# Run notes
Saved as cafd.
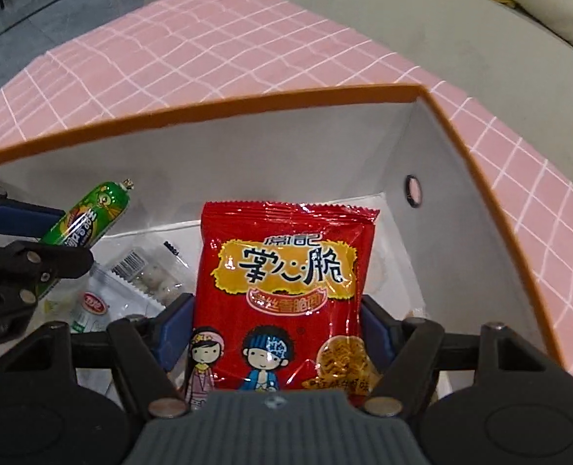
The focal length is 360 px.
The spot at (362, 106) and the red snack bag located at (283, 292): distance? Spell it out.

Thirteen centimetres.

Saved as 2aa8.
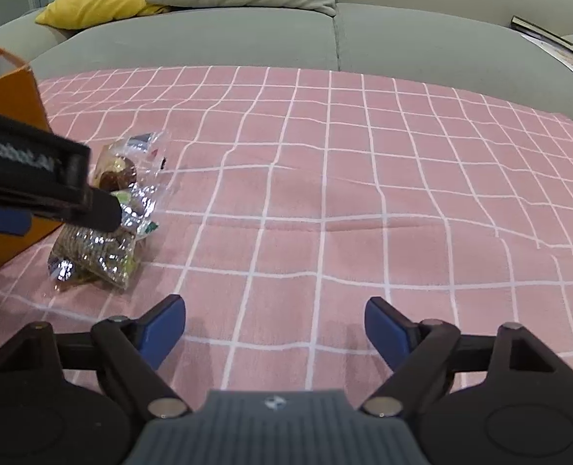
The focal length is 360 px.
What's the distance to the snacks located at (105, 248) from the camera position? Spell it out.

Nineteen centimetres.

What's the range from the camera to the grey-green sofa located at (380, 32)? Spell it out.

Sixty centimetres.

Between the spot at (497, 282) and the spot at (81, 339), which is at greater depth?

The spot at (497, 282).

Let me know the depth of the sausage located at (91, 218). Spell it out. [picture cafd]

Seventeen centimetres.

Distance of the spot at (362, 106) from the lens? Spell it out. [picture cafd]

Twenty centimetres.

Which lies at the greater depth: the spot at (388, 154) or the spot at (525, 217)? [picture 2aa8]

The spot at (388, 154).

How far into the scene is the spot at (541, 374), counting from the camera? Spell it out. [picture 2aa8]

Six centimetres.

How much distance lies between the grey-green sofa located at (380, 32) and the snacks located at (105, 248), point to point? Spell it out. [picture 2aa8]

Sixty-two centimetres.

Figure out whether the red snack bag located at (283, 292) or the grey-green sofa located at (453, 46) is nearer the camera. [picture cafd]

The red snack bag.

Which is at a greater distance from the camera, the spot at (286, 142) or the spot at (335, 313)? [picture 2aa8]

The spot at (286, 142).

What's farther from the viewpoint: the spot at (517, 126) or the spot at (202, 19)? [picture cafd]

The spot at (202, 19).

